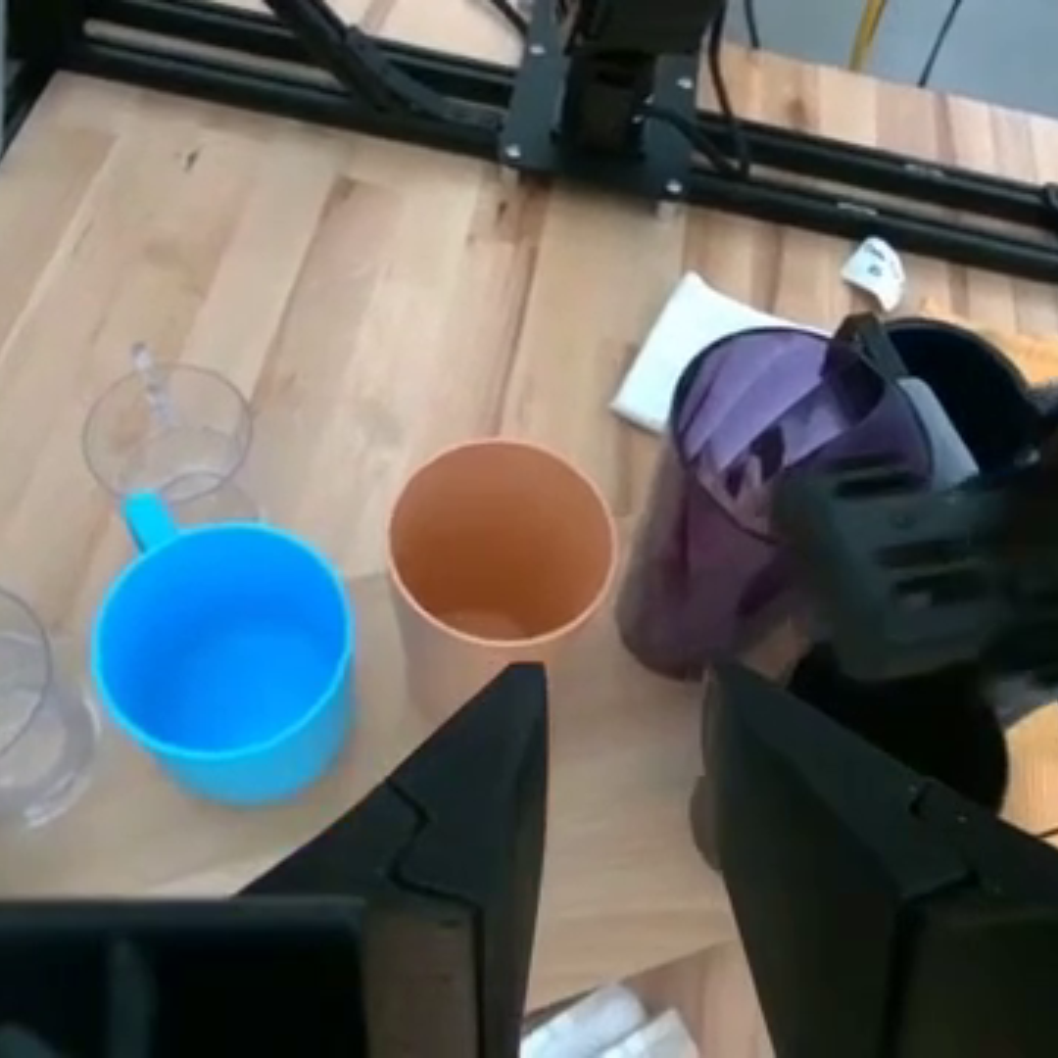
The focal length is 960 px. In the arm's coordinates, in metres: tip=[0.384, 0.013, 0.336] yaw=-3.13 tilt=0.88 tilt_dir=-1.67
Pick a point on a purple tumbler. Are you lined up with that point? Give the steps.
Purple tumbler: pixel (786, 401)
Where the gripper would land if lowered vertically: (464, 974)
Error right in the image: about 0.098 m
Error up in the image: about 0.175 m
Image right, in the arm's axes = (cos(yaw), sin(yaw)) = (cos(-3.13), sin(-3.13)) = (-1.000, -0.012)
Image up, in the arm's axes = (-sin(yaw), cos(yaw)) = (0.012, -1.000)
Move = error right * image right + error up * image up = 0.098 * (-1.000, -0.012) + 0.175 * (0.012, -1.000) = (-0.096, -0.176) m
Target = tip + move = (0.384, 0.013) + (-0.096, -0.176) = (0.288, -0.163) m
Length of the move = sqrt((-0.096)^2 + (-0.176)^2) = 0.200 m
Lined up (within 0.02 m)? 0.200 >= 0.02, so no
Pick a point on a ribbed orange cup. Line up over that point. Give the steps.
Ribbed orange cup: pixel (501, 530)
Where the gripper would land if lowered vertically: (464, 974)
Error right in the image: about 0.001 m
Error up in the image: about 0.142 m
Image right, in the arm's axes = (cos(yaw), sin(yaw)) = (cos(-3.13), sin(-3.13)) = (-1.000, -0.012)
Image up, in the arm's axes = (-sin(yaw), cos(yaw)) = (0.012, -1.000)
Move = error right * image right + error up * image up = 0.001 * (-1.000, -0.012) + 0.142 * (0.012, -1.000) = (0.001, -0.142) m
Target = tip + move = (0.384, 0.013) + (0.001, -0.142) = (0.385, -0.129) m
Length of the move = sqrt(0.001^2 + (-0.142)^2) = 0.142 m
Lined up before the move (within 0.02 m)? 0.142 >= 0.02, so no
